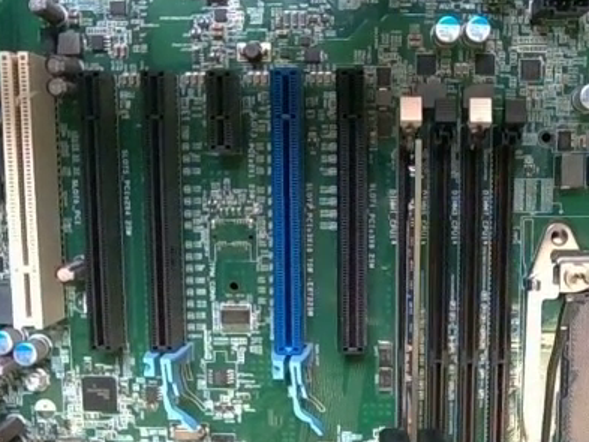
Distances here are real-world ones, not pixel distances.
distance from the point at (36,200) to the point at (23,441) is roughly 8.7 centimeters
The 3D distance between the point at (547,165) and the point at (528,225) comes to 2.0 centimeters.
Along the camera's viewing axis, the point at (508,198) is 18.3 centimeters out.
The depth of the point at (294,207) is 18.9 centimeters.
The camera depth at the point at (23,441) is 21.5 centimeters.
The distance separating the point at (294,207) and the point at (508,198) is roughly 6.9 centimeters.
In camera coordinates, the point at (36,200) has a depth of 19.3 centimeters.
